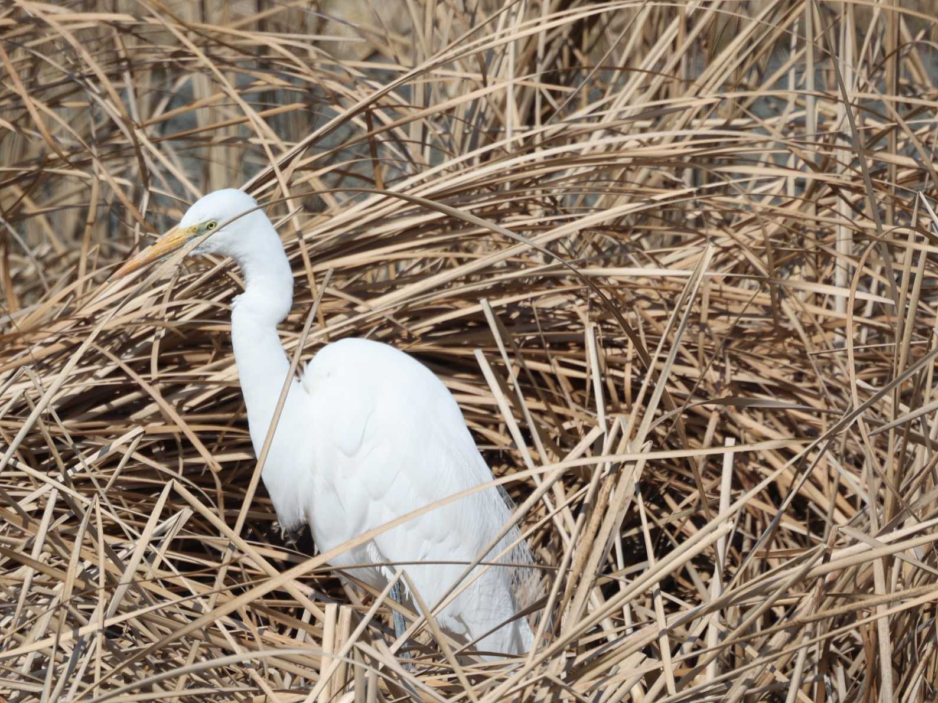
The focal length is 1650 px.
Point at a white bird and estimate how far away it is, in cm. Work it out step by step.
Location: (362, 442)
Endpoints: (188, 211), (521, 653)
Size in pixels = √((521 - 188)² + (653 - 211)²) = 553 px
Real size ≈ 62.0 cm
Distance from the camera = focal length · real size / size in pixels = 1650 · 62.0 / 553 = 185.0 cm
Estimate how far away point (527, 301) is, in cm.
207.8
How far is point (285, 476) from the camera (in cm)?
185.1
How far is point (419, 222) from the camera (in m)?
1.993
